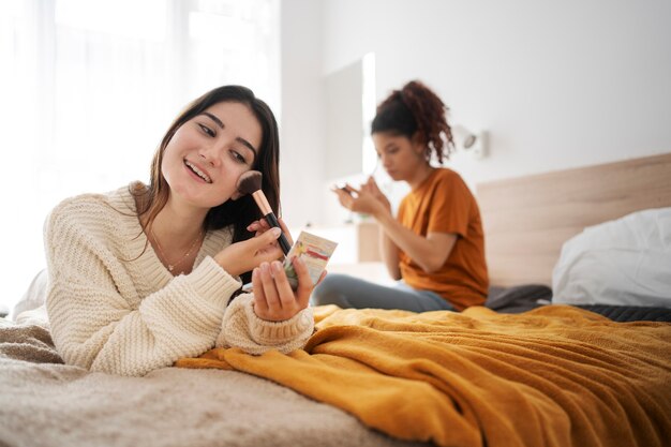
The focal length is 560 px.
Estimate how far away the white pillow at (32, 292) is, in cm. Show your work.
Edges: (46, 269), (11, 320)
True span ~ 17.4 cm
Apparent span = sqrt((46 - 11)**2 + (320 - 269)**2) = 62 px
Distance from the camera = focal length * true span / apparent span = 560 * 17.4 / 62 = 157.2 cm
